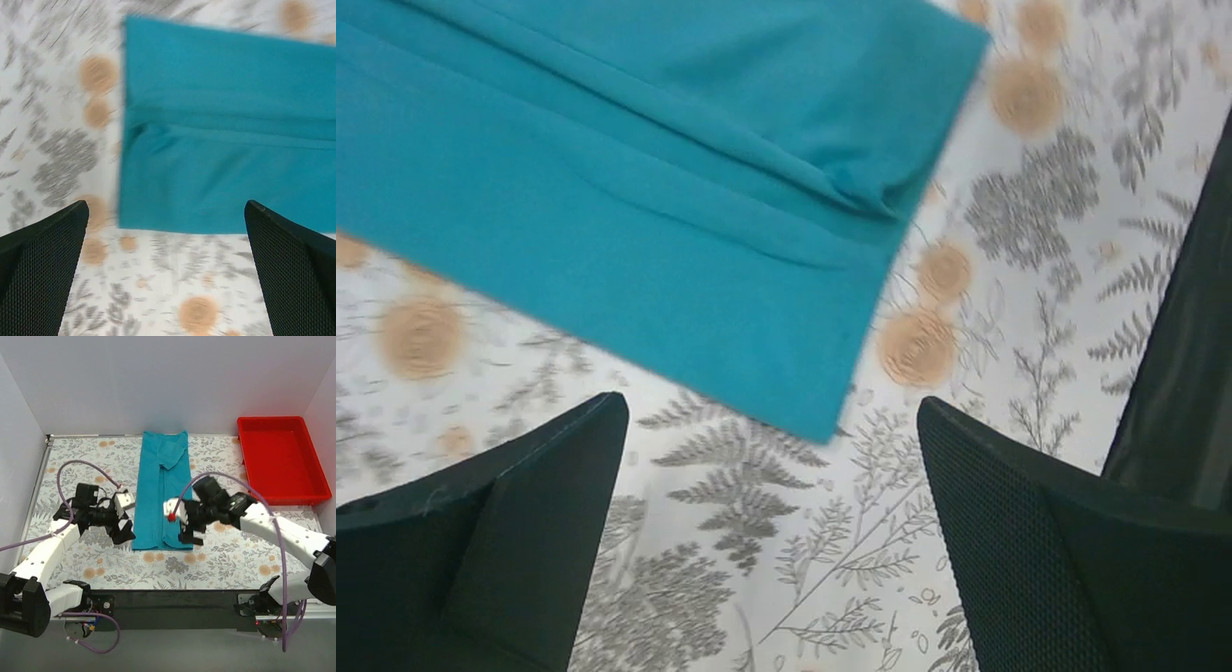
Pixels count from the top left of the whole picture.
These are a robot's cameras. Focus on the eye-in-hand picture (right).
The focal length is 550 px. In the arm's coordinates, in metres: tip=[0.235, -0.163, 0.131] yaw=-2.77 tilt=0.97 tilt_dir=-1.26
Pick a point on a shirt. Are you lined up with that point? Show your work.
Shirt: pixel (645, 180)
Spot straight below the gripper: (748, 399)
Offset right in the picture ≈ -0.052 m
Offset up in the picture ≈ 0.104 m
Picture right, in the arm's axes = (cos(yaw), sin(yaw)) = (cos(-2.77), sin(-2.77)) = (-0.932, -0.363)
Picture up, in the arm's axes = (-sin(yaw), cos(yaw)) = (0.363, -0.932)
Move = offset right × picture right + offset up × picture up = -0.052 × (-0.932, -0.363) + 0.104 × (0.363, -0.932) = (0.086, -0.078) m
New position = tip + move = (0.235, -0.163) + (0.086, -0.078) = (0.321, -0.241) m
Distance to move = √(0.086² + (-0.078)²) = 0.116 m
Lined up (within 0.02 m)? 0.116 ≥ 0.02, so no
